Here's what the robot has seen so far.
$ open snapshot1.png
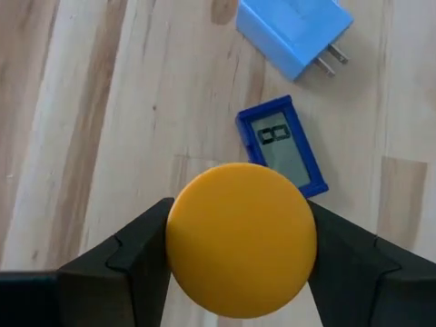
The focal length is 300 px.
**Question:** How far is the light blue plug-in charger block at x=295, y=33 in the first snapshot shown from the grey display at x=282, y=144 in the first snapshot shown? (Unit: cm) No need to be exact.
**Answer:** That's roughly 7 cm.

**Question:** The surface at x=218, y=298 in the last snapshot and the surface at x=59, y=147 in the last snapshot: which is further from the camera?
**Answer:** The surface at x=59, y=147 in the last snapshot.

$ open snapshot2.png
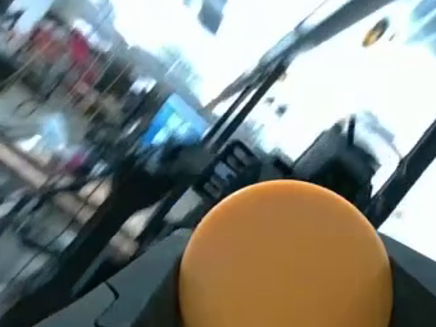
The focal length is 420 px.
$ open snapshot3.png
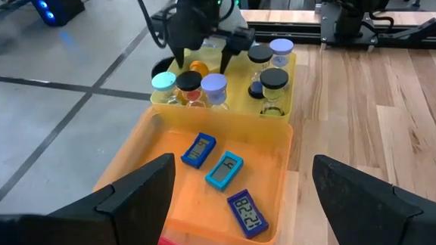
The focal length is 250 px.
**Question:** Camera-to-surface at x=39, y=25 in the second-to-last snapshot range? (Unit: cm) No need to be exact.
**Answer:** 459 cm from the camera.

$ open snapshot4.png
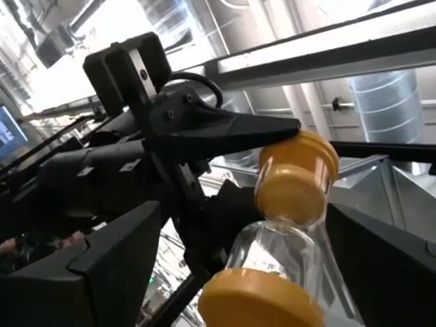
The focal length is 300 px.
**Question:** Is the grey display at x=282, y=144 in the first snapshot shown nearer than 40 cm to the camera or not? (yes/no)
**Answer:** Yes.

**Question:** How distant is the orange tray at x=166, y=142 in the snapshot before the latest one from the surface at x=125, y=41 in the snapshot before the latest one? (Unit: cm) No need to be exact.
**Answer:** Around 242 cm, point to point.

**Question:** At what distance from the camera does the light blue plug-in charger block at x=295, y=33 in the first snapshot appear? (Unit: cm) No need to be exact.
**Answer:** The light blue plug-in charger block at x=295, y=33 in the first snapshot sits about 17 cm away.

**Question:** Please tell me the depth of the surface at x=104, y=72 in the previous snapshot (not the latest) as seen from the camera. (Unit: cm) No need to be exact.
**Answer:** The depth is 222 cm.

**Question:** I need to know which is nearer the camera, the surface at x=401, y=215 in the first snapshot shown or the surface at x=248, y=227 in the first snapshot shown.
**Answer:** The closer one is the surface at x=248, y=227 in the first snapshot shown.

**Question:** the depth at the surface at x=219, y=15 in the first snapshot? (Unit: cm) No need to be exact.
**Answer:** Looks like 20 cm.

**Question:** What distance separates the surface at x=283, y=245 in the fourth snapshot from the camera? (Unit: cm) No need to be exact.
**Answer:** About 11 cm from the camera.

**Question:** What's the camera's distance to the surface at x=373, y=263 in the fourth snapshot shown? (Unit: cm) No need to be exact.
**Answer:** I'd say 8 cm.

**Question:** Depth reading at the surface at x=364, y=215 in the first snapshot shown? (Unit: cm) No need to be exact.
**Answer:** Depth: 19 cm.

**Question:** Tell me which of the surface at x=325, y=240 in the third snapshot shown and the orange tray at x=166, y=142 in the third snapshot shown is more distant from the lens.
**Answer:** The orange tray at x=166, y=142 in the third snapshot shown is further away.

